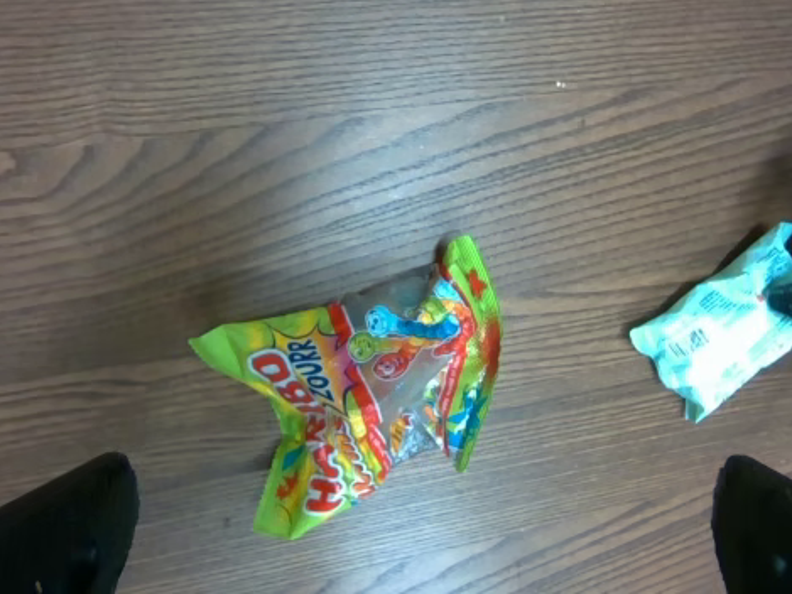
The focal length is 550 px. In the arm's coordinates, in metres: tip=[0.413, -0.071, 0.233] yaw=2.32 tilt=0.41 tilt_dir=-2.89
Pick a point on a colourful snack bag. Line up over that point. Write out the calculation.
Colourful snack bag: pixel (372, 367)
Where the gripper would land: (339, 316)
Gap right in the picture ~ 0.016 m
Gap up in the picture ~ -0.025 m
Picture right, in the arm's axes = (cos(yaw), sin(yaw)) = (cos(2.32), sin(2.32)) = (-0.681, 0.732)
Picture up, in the arm's axes = (-sin(yaw), cos(yaw)) = (-0.732, -0.681)
Move = gap right * picture right + gap up * picture up = 0.016 * (-0.681, 0.732) + (-0.025) * (-0.732, -0.681) = (0.007, 0.029) m
New position = tip + move = (0.413, -0.071) + (0.007, 0.029) = (0.420, -0.042) m
Length of the move = sqrt(0.007**2 + 0.029**2) = 0.030 m
Lined up to begin with (within 0.02 m)? 0.030 >= 0.02, so no
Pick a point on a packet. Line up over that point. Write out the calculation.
Packet: pixel (721, 334)
Where the gripper would land: (339, 316)
Gap right in the picture ~ 0.247 m
Gap up in the picture ~ -0.018 m
Picture right, in the arm's axes = (cos(yaw), sin(yaw)) = (cos(2.32), sin(2.32)) = (-0.681, 0.732)
Picture up, in the arm's axes = (-sin(yaw), cos(yaw)) = (-0.732, -0.681)
Move = gap right * picture right + gap up * picture up = 0.247 * (-0.681, 0.732) + (-0.018) * (-0.732, -0.681) = (-0.155, 0.193) m
New position = tip + move = (0.413, -0.071) + (-0.155, 0.193) = (0.258, 0.122) m
Length of the move = sqrt((-0.155)**2 + 0.193**2) = 0.248 m
Lined up to begin with (within 0.02 m)? 0.248 >= 0.02, so no
